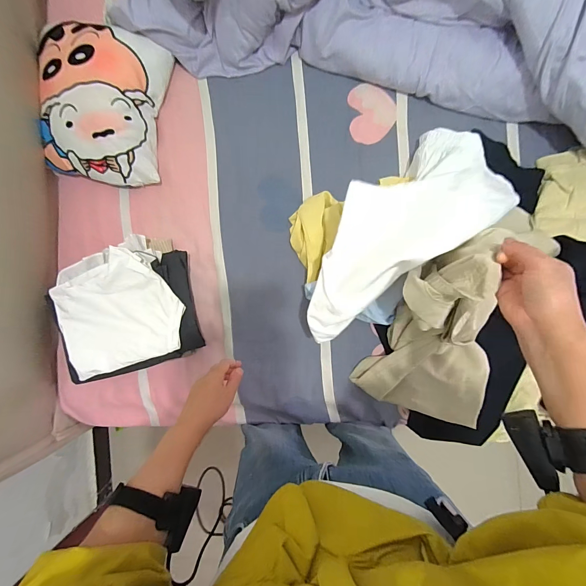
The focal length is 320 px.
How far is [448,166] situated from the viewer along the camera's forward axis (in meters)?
0.62

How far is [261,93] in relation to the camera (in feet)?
2.70

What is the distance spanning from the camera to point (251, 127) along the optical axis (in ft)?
2.68

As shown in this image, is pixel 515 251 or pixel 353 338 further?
pixel 353 338

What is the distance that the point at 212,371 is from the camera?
49.9cm

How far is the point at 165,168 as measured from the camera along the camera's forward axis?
83.7cm

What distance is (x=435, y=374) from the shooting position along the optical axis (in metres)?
0.71

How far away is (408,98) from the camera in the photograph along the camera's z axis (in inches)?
31.25

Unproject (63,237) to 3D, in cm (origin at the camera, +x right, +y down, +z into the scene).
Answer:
(-64.0, -15.4, 86.6)

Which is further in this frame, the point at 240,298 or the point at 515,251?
the point at 240,298

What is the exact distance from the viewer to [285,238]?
81.0 cm

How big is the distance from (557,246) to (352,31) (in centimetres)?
62.0

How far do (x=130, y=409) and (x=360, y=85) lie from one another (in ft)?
3.35

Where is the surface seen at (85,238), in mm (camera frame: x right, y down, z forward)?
(-561, -145, 840)

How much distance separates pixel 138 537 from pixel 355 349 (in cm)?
57.4

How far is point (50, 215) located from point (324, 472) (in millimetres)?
956

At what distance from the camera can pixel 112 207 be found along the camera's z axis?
868 millimetres

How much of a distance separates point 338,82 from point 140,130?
1.664ft

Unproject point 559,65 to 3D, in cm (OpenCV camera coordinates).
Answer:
(48.8, -41.6, 61.7)

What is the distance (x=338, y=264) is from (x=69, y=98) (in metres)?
0.77

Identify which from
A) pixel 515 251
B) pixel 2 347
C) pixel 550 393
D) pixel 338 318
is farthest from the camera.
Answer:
pixel 2 347

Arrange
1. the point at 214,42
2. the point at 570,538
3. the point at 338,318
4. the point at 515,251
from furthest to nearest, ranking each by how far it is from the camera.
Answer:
1. the point at 214,42
2. the point at 338,318
3. the point at 515,251
4. the point at 570,538
